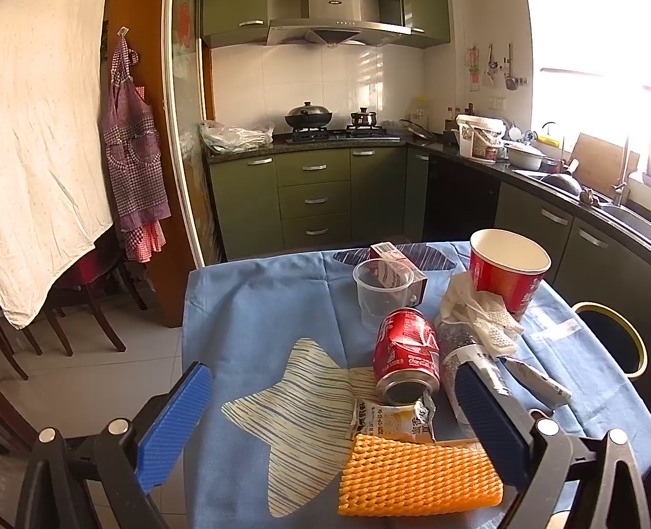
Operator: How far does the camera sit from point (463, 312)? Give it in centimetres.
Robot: Around 33.1 cm
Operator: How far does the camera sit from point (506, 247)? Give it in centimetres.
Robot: Around 40.7 cm
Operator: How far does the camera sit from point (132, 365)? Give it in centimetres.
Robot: Around 120.1 cm
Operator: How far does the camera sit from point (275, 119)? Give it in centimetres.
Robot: Around 201.3 cm
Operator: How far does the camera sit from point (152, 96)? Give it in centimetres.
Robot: Around 89.4 cm
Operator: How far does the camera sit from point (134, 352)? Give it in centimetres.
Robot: Around 128.0 cm
